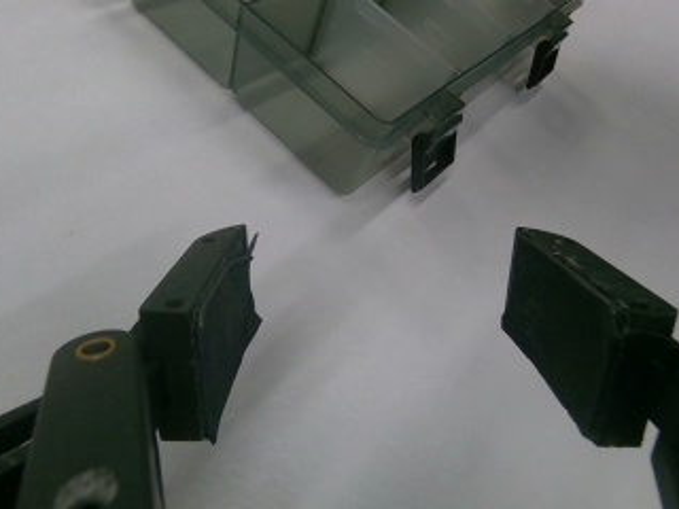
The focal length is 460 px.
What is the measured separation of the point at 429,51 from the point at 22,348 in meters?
0.161

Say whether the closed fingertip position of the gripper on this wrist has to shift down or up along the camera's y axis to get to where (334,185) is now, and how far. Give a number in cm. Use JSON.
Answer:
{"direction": "up", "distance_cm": 2.8}

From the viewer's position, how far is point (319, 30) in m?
0.193

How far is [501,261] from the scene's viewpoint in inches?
7.43

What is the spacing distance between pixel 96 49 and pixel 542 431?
8.48 inches

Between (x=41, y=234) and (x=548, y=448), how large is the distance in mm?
176

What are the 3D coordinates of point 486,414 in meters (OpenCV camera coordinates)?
(0.049, 0.053, 0.154)

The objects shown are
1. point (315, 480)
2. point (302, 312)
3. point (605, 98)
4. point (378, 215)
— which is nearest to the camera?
point (315, 480)

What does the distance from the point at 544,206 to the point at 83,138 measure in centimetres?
19.2

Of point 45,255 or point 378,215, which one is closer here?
point 45,255

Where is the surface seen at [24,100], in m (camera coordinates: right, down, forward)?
(-0.108, -0.053, 0.156)

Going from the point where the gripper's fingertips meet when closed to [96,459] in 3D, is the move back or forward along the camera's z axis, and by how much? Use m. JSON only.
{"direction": "back", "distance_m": 0.062}

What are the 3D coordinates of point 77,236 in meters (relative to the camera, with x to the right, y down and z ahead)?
(-0.080, -0.006, 0.139)

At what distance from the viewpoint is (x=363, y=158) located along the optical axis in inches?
6.09

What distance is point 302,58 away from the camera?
0.145 m

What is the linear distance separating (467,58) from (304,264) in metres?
0.127

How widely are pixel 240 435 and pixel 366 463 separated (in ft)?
0.123

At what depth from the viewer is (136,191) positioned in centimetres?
15.3

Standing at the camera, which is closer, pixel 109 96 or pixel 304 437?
pixel 304 437

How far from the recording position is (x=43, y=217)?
0.139 m

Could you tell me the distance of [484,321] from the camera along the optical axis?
172 millimetres

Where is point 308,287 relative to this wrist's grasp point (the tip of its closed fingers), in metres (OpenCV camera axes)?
(-0.019, 0.009, 0.044)

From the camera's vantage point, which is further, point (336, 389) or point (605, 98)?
point (605, 98)

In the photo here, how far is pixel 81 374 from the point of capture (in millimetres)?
63

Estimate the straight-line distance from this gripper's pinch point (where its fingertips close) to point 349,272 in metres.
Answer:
0.052

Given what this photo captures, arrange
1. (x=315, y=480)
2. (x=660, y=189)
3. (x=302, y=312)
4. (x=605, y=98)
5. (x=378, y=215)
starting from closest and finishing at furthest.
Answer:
(x=315, y=480) → (x=302, y=312) → (x=378, y=215) → (x=660, y=189) → (x=605, y=98)

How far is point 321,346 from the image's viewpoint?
14.7 cm
